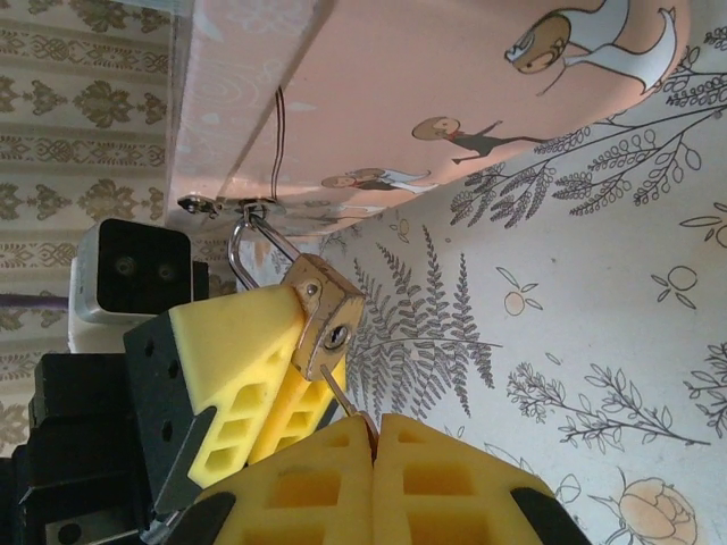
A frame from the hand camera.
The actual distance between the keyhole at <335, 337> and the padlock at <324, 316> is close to 8 mm.
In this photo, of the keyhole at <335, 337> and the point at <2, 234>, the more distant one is the point at <2, 234>.
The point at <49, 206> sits 584 mm from the camera.
